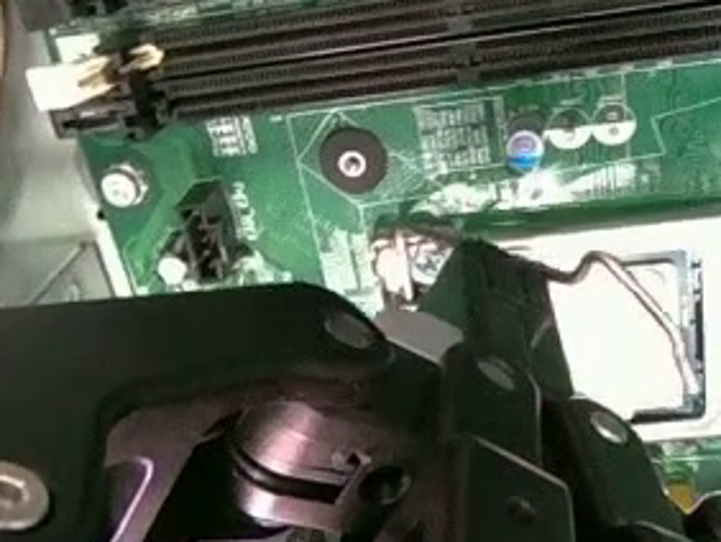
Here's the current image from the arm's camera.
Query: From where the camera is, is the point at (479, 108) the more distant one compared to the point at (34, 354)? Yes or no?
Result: yes
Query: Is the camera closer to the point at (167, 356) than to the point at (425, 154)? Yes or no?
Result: yes
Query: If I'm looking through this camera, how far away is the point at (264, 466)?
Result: 0.111 m
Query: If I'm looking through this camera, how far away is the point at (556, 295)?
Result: 0.182 m
